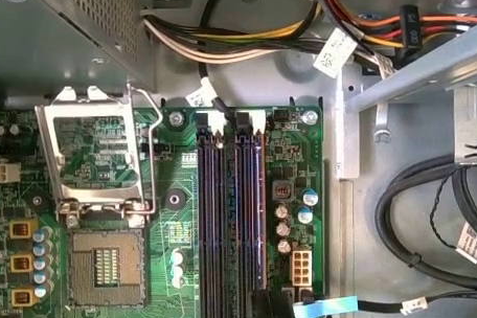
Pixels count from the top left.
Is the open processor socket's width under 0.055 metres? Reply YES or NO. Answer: YES
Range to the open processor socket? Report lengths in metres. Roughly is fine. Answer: around 0.22 metres
